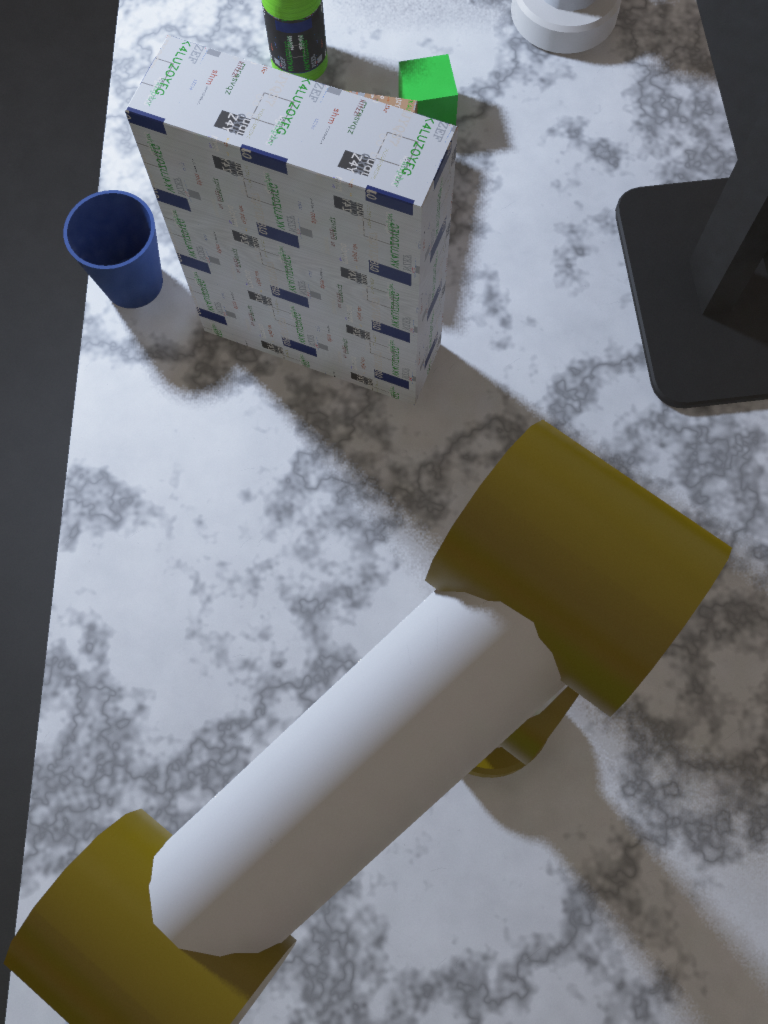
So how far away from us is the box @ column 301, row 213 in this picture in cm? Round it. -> 70 cm.
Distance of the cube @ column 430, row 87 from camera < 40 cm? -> No.
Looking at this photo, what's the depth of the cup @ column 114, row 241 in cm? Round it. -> 93 cm.
